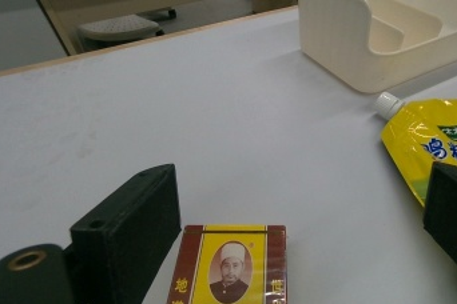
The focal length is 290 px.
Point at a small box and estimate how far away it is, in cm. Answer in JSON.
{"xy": [229, 284], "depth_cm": 14.4}
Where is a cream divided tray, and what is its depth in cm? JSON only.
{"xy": [380, 42], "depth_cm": 28.1}
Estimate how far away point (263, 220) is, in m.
0.197
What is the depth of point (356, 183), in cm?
21.8
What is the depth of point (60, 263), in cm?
5.8
